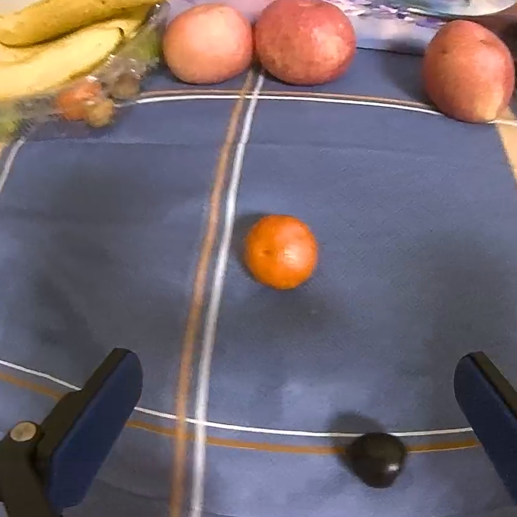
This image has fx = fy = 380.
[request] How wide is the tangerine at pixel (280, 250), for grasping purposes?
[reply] The real width of the tangerine at pixel (280, 250) is roughly 36mm.
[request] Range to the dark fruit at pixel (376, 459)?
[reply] The estimated depth of the dark fruit at pixel (376, 459) from the camera is 135mm.
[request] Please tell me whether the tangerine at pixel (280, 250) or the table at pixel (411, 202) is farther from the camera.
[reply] Between the table at pixel (411, 202) and the tangerine at pixel (280, 250), the one that lies farther from the camera is the table.
